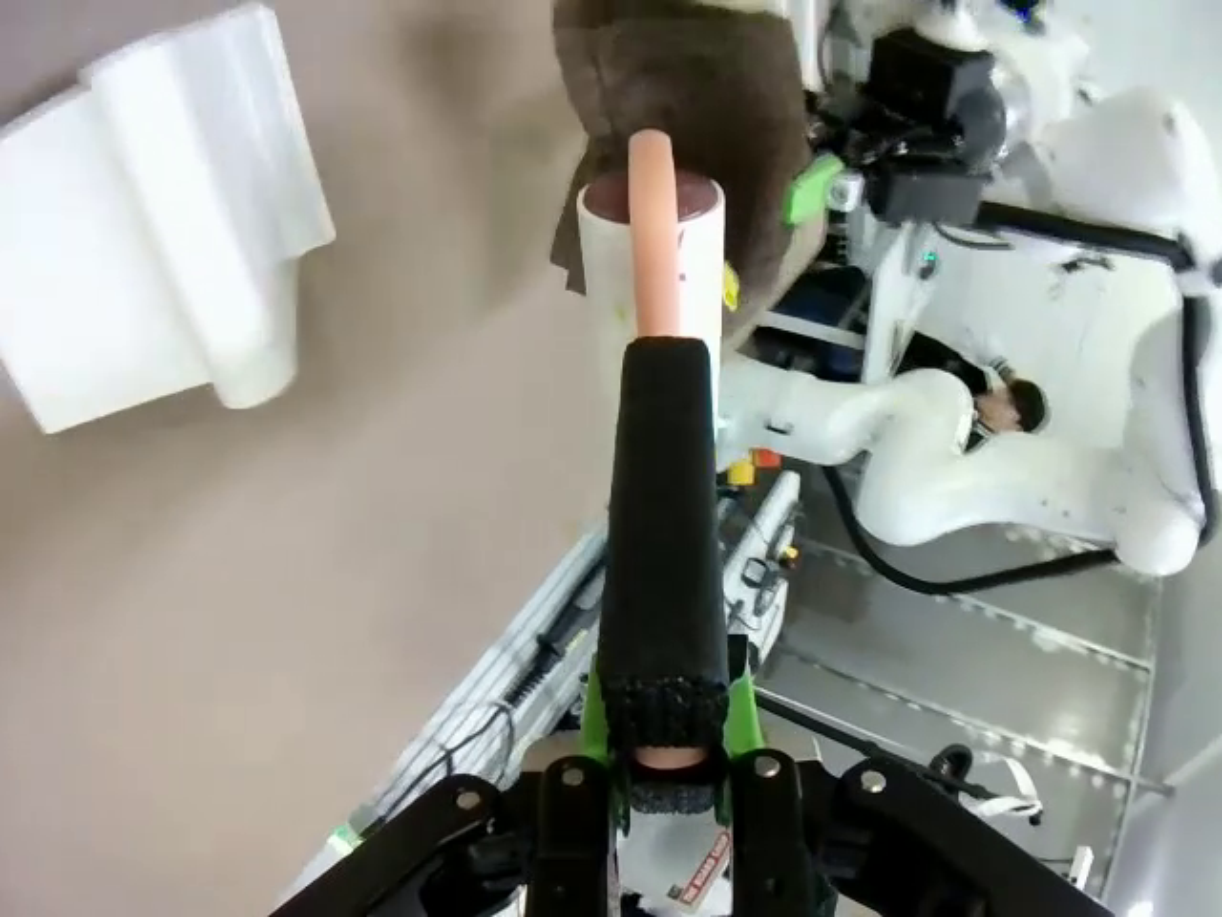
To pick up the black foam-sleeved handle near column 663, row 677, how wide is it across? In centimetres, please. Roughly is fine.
around 2 centimetres

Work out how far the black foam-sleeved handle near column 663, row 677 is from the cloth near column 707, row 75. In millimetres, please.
around 217 millimetres

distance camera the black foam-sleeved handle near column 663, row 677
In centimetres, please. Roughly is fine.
around 10 centimetres

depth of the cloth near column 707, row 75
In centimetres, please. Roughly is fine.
around 22 centimetres

